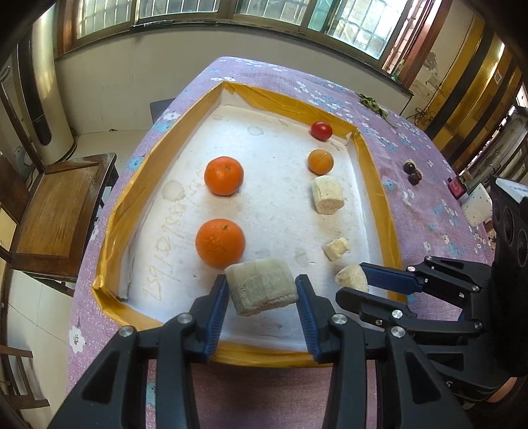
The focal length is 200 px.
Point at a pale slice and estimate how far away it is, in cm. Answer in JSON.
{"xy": [261, 285], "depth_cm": 10.0}
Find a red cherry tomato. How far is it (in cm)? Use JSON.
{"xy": [319, 130], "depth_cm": 26.8}
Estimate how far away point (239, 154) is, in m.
0.219
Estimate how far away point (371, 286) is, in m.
0.158
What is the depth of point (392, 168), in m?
0.310
